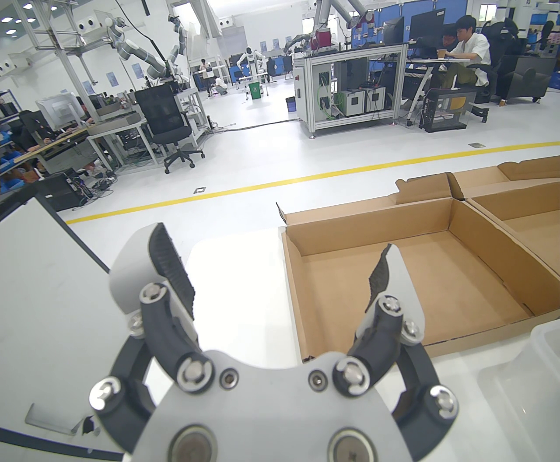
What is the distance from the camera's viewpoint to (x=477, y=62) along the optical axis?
2.150 metres

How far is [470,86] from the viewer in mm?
2335

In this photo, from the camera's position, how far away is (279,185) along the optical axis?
209.9 centimetres

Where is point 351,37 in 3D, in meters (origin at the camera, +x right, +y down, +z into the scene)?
(1.157, -2.927, 2.920)

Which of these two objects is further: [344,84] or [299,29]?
[299,29]

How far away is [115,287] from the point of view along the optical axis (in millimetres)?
84

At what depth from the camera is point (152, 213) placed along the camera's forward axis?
83.63 inches

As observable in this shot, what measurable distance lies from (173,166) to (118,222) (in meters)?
1.317

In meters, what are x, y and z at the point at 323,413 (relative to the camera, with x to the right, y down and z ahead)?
(0.013, 0.046, 0.052)

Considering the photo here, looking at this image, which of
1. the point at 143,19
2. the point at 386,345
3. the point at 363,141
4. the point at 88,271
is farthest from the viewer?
the point at 143,19

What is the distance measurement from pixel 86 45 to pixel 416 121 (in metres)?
4.960

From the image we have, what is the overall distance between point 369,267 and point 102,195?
11.581 ft

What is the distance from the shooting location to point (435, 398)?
58 millimetres

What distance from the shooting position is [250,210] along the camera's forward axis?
1863 millimetres

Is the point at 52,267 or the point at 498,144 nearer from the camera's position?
the point at 52,267

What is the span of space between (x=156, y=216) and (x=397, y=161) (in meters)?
2.476

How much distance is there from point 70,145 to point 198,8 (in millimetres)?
3931

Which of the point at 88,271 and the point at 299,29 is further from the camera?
the point at 299,29

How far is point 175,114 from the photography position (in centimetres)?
279.6

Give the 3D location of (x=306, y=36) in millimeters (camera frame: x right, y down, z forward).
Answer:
(520, -3047, 3064)

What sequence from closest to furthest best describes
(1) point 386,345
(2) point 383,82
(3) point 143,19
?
(1) point 386,345, (2) point 383,82, (3) point 143,19

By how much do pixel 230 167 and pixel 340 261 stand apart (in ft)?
8.289

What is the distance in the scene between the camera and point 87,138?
117.94 inches
